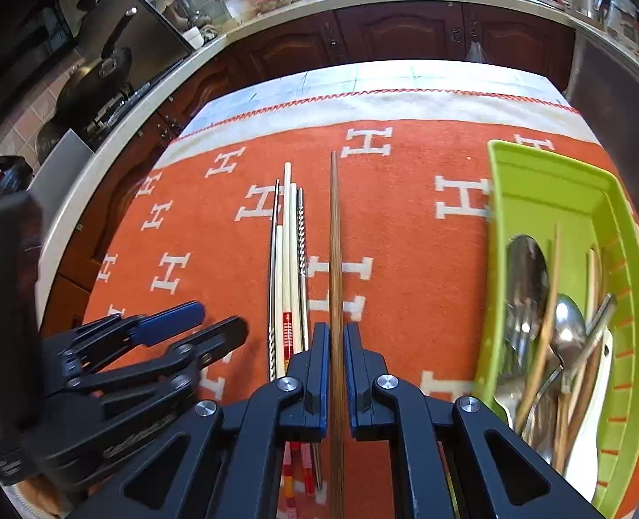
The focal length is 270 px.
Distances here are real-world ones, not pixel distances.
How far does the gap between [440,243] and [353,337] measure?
98 millimetres

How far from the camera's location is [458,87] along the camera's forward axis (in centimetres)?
24.8

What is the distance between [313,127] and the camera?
10.62 inches

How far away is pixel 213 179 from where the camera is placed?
0.929 feet

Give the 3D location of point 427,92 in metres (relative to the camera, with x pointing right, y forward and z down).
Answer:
(0.124, 0.250, -0.200)

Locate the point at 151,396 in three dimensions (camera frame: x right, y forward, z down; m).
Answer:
(-0.063, 0.073, 0.049)

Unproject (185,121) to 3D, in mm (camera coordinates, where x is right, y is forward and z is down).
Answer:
(-342, 542, -351)

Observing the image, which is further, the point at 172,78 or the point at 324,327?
the point at 172,78

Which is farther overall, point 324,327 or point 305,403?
point 324,327

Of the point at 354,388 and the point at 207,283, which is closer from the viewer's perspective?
the point at 354,388

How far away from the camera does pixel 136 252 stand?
0.277 metres

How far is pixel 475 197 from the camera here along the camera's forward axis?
0.559ft

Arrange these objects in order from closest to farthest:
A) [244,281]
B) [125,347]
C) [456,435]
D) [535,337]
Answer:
[456,435], [535,337], [125,347], [244,281]

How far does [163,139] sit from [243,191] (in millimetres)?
427

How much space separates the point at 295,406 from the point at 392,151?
214 millimetres

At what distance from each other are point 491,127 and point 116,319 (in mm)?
365

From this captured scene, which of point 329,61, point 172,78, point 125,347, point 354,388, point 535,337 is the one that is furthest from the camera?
point 329,61

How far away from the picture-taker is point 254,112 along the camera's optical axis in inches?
13.29

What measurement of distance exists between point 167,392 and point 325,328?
0.235 ft

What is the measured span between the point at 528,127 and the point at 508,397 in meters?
0.261

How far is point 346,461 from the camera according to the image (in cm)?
11.8

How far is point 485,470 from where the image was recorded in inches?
1.44

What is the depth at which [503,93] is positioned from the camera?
0.224 metres
